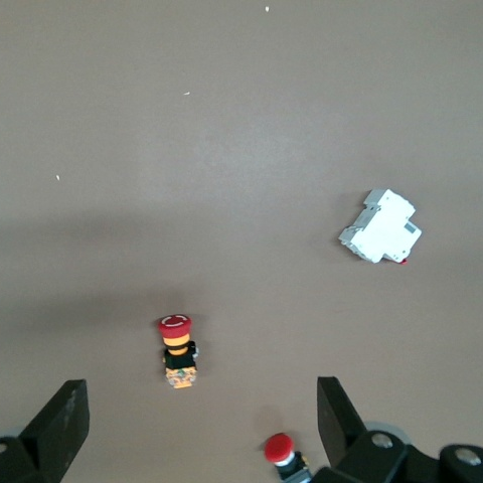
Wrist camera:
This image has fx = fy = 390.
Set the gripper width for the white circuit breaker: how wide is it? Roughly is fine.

0.07 m

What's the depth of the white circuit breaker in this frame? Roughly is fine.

0.44 m

